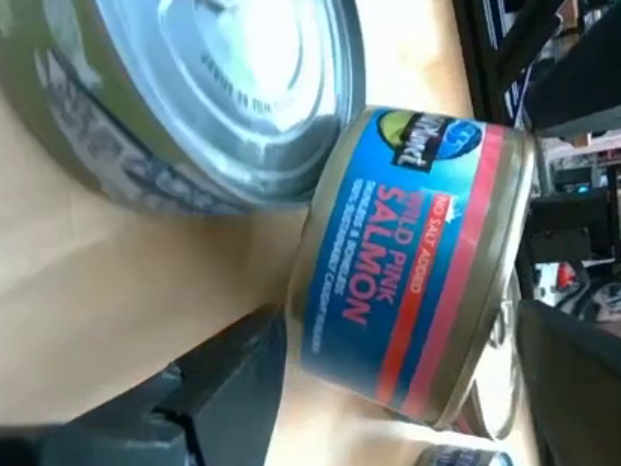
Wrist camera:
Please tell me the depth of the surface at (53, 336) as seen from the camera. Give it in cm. Around 9.1 centimeters.
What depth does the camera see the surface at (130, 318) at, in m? I'd estimate 0.104 meters.
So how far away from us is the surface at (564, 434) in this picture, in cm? Roughly 8.2 centimeters.
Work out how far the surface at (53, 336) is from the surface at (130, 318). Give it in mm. My estimate is 15 millimeters.
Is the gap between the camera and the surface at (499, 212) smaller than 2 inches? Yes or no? no
